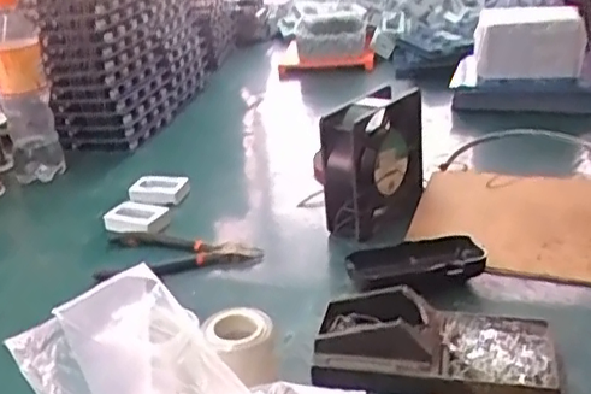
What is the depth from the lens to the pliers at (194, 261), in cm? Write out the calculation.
Edges: (99, 271), (262, 257)
Actual size across the line of sight ≈ 15.7 cm
Size in pixels = sqrt((262 - 99)^2 + (271 - 257)^2) = 164 px
Focal length ≈ 710 px
Depth = focal length * actual size / size in pixels = 710 * 15.7 / 164 = 68.0 cm
